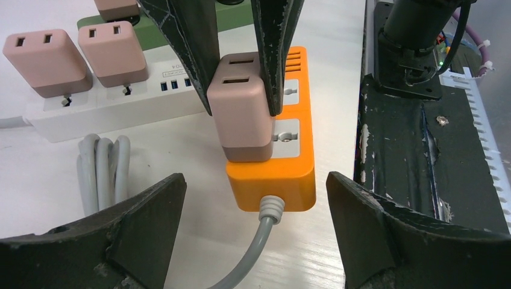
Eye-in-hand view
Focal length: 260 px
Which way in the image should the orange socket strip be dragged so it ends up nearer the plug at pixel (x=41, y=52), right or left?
left
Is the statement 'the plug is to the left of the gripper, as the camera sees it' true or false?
true
